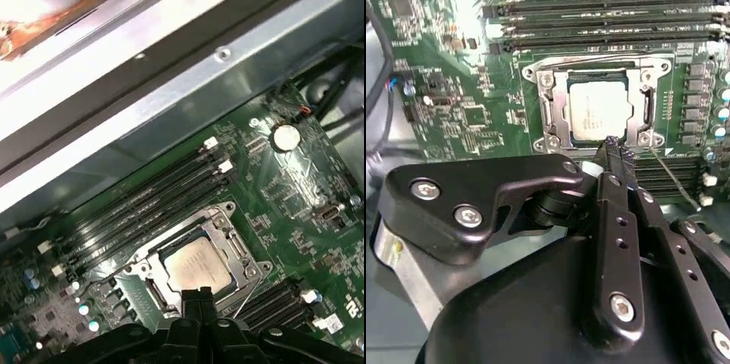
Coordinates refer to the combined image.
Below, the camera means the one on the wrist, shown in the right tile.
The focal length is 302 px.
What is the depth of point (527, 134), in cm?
23.3
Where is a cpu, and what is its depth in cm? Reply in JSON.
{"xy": [598, 110], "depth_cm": 21.5}
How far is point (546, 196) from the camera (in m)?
0.105
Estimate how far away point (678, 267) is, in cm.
8.3
